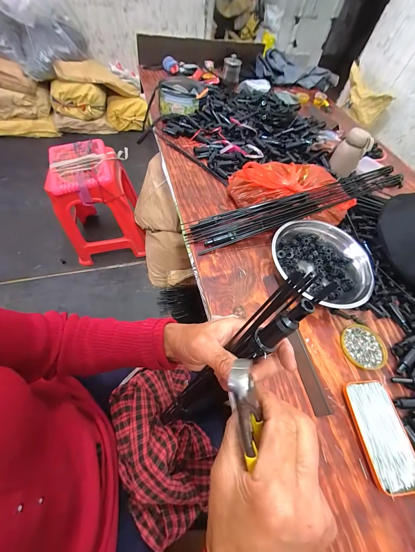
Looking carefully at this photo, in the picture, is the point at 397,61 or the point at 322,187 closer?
the point at 322,187

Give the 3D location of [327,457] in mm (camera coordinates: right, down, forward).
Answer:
(186, 277, 369)

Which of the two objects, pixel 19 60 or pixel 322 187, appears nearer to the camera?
pixel 322 187

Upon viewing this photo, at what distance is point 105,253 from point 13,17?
164.0 centimetres

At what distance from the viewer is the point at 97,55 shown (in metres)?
1.74

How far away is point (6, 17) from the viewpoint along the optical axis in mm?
1409

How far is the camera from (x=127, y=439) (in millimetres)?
407

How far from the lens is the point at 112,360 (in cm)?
33.5

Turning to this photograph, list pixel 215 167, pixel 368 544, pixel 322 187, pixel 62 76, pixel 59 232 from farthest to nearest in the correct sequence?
1. pixel 62 76
2. pixel 59 232
3. pixel 215 167
4. pixel 322 187
5. pixel 368 544

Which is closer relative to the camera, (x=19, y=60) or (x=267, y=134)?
(x=267, y=134)

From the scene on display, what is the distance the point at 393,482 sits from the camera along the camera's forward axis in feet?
1.14

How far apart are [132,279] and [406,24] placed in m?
2.47

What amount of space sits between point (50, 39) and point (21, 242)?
145.4 cm

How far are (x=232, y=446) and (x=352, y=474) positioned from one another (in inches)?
12.21

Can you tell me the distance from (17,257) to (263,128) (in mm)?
1511

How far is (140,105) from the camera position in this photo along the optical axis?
79.50 inches

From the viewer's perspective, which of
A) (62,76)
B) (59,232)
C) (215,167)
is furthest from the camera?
(62,76)

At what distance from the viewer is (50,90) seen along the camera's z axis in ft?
5.75

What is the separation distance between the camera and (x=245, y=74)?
110.8 centimetres

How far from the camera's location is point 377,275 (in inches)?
21.67

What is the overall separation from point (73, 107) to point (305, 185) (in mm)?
2189

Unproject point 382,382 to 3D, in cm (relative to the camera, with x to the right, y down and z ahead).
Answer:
(32.0, 19.1, 42.9)

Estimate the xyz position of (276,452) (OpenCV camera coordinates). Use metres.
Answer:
(0.047, 0.118, 0.161)
